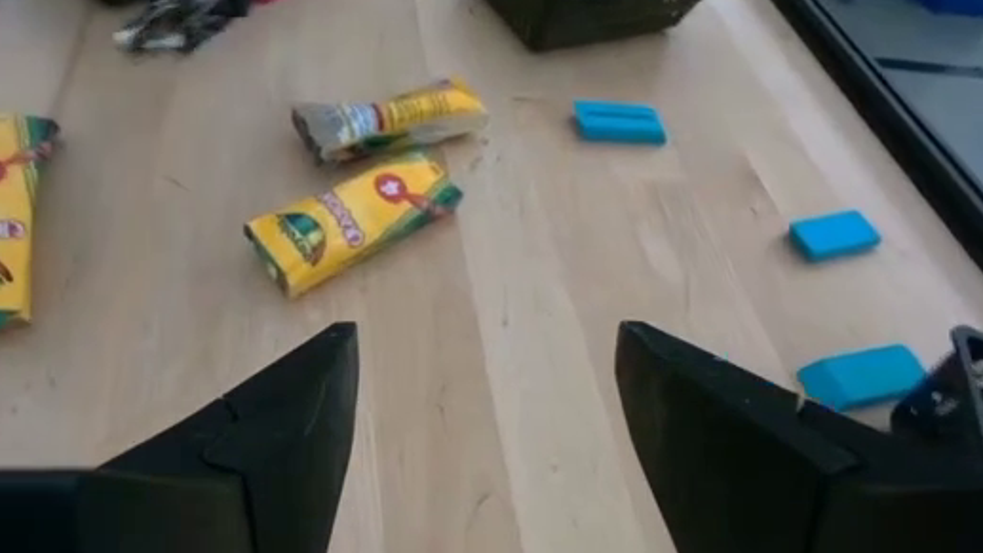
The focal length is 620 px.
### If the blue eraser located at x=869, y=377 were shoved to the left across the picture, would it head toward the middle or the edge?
the middle

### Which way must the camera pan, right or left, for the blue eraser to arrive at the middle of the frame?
right

